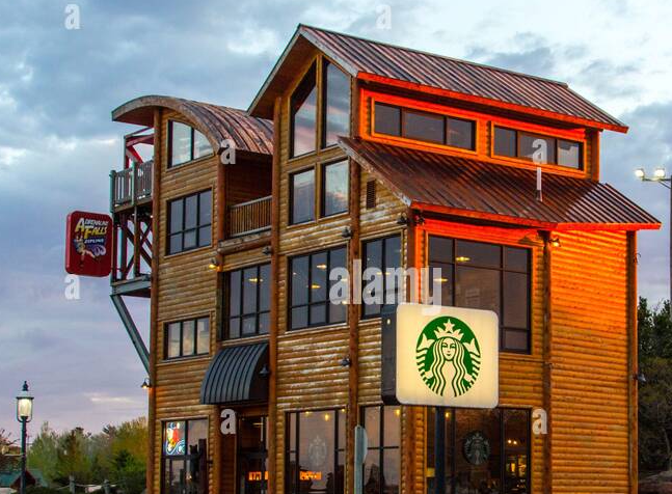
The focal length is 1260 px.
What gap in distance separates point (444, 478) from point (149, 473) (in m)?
18.0

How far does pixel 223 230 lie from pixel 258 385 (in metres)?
6.95

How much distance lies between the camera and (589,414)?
3759 centimetres

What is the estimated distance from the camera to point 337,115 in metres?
39.5

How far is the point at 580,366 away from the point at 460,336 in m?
6.57

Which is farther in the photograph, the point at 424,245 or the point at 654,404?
the point at 654,404

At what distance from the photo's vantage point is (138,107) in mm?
49934

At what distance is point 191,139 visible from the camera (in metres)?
47.8

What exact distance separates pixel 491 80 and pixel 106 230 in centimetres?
1872

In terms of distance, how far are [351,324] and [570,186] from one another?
29.3 feet

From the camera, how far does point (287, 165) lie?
41.2m

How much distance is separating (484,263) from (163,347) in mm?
15771

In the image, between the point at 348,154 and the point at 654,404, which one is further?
the point at 654,404

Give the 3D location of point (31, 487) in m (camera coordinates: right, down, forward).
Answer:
(-15.58, 12.30, 64.70)

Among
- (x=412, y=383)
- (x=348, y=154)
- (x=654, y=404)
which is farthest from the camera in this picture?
(x=654, y=404)

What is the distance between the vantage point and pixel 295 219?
40.8 metres

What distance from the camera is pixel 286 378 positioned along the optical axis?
3974cm

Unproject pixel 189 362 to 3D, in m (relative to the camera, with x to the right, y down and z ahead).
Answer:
(-5.29, 4.18, 45.75)

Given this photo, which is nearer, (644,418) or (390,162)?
(390,162)

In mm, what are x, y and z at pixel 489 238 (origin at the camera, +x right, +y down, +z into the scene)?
(4439, -257, 36495)

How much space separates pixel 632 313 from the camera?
39.2 meters

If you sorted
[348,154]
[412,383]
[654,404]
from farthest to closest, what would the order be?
[654,404] > [348,154] > [412,383]

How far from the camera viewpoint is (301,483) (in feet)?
128
